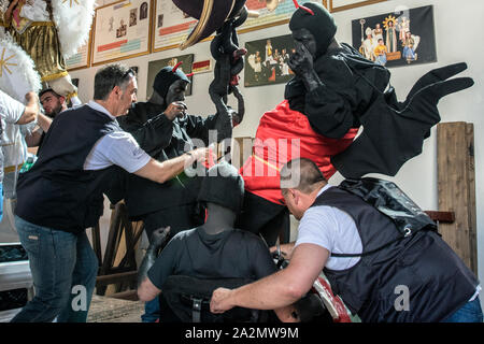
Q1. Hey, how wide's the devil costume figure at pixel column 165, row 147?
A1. The devil costume figure at pixel column 165, row 147 is approximately 45 cm in width.

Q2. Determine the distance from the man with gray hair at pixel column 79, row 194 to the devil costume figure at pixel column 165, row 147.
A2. Taking depth into account, the man with gray hair at pixel column 79, row 194 and the devil costume figure at pixel column 165, row 147 are 54 cm apart.

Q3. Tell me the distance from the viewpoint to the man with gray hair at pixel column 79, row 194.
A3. Measured from the camera, the man with gray hair at pixel column 79, row 194 is 257 cm away.

